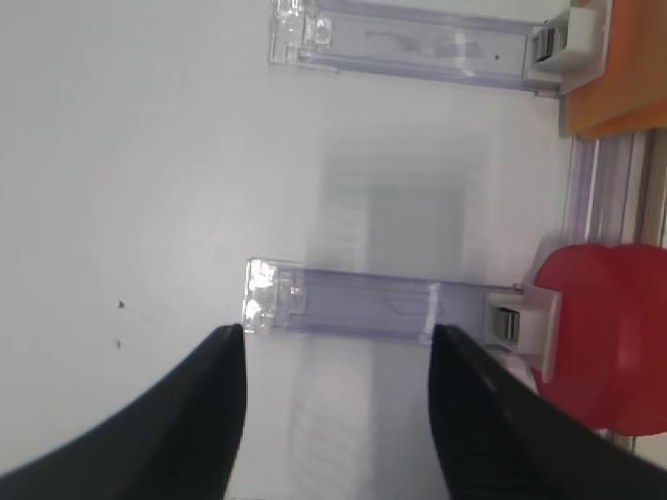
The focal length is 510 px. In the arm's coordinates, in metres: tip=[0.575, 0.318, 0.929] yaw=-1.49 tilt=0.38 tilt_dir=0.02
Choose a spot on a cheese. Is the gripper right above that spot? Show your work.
Cheese: at (621, 63)
Spot straight below the gripper: (326, 281)
Offset right in the picture ≈ 0.125 m
Offset up in the picture ≈ 0.098 m
Picture right, in the arm's axes = (cos(yaw), sin(yaw)) = (cos(-1.49), sin(-1.49)) = (0.081, -0.997)
Picture up, in the arm's axes = (-sin(yaw), cos(yaw)) = (0.997, 0.081)
Move = offset right × picture right + offset up × picture up = 0.125 × (0.081, -0.997) + 0.098 × (0.997, 0.081) = (0.108, -0.117) m
Goal = tip + move = (0.575, 0.318) + (0.108, -0.117) = (0.683, 0.201) m
Distance to move = √(0.108² + (-0.117)²) = 0.159 m
Lined up (within 0.02 m)? 0.159 ≥ 0.02, so no
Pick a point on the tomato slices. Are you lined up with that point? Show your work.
Tomato slices: at (610, 334)
Spot straight below the gripper: (326, 281)
Offset right in the picture ≈ 0.107 m
Offset up in the picture ≈ -0.013 m
Picture right, in the arm's axes = (cos(yaw), sin(yaw)) = (cos(-1.49), sin(-1.49)) = (0.081, -0.997)
Picture up, in the arm's axes = (-sin(yaw), cos(yaw)) = (0.997, 0.081)
Move = offset right × picture right + offset up × picture up = 0.107 × (0.081, -0.997) + (-0.013) × (0.997, 0.081) = (-0.004, -0.108) m
Goal = tip + move = (0.575, 0.318) + (-0.004, -0.108) = (0.571, 0.210) m
Distance to move = √((-0.004)² + (-0.108)²) = 0.108 m
Lined up (within 0.02 m)? 0.108 ≥ 0.02, so no
